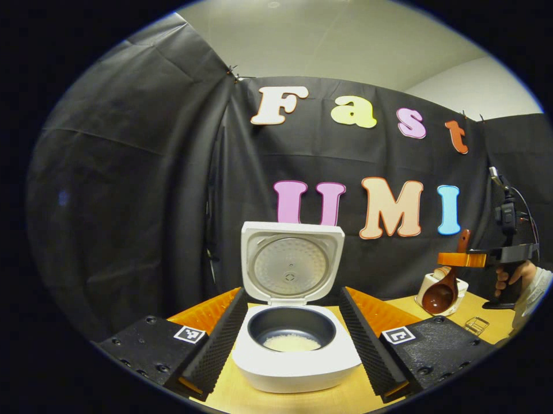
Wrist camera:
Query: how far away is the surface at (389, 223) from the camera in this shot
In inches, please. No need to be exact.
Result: 27 inches.
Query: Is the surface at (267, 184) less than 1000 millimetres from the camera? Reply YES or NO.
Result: YES.
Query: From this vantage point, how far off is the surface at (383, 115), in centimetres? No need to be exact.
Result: 71 centimetres.
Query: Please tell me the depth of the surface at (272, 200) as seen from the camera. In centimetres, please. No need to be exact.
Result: 80 centimetres.
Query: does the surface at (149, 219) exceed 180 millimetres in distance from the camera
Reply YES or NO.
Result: YES.
